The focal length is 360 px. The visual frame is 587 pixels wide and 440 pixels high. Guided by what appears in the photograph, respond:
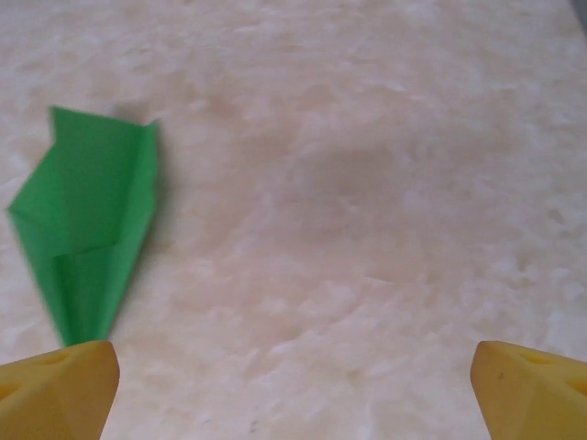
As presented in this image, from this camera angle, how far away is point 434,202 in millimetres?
282

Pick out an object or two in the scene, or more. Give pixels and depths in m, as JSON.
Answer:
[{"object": "paper plane", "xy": [87, 235], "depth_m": 0.260}]

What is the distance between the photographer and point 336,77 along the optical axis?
12.76 inches

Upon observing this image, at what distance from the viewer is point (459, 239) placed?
272 millimetres

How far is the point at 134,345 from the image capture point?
0.840 feet

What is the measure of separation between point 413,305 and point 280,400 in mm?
113

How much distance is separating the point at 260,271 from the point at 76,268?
127 millimetres

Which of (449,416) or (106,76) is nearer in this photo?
(449,416)

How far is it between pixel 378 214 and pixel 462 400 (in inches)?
5.49

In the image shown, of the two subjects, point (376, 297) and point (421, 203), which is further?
point (421, 203)

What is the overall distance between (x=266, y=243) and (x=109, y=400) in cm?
19.0

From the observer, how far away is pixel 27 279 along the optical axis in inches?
10.81

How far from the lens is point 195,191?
0.962 ft

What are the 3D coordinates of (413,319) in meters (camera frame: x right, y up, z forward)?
(0.085, -0.068, 0.255)

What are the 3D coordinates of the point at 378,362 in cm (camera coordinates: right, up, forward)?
(5.8, -9.5, 24.6)

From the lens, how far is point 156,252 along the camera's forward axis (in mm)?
278

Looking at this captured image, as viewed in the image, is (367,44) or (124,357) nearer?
(124,357)

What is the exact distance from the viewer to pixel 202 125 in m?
0.31
